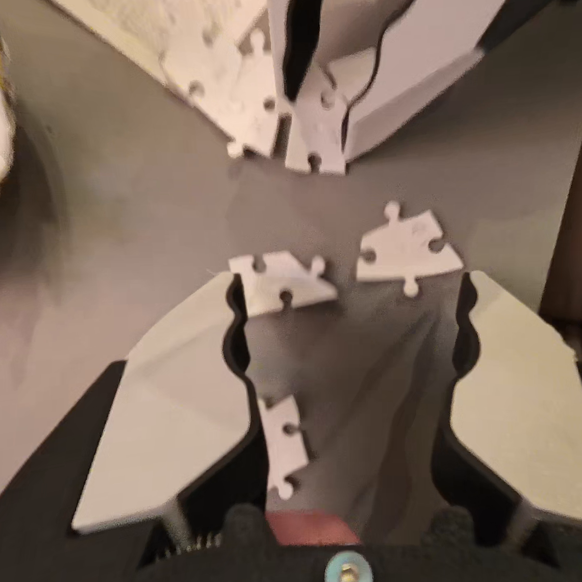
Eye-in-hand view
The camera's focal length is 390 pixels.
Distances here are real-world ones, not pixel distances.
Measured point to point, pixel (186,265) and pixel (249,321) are 3.4 cm apart.
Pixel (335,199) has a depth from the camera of 15.5 cm.
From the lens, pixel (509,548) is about 5.8 cm away.
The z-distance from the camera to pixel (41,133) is 17.4 cm.
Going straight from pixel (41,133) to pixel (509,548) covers 20.2 cm.
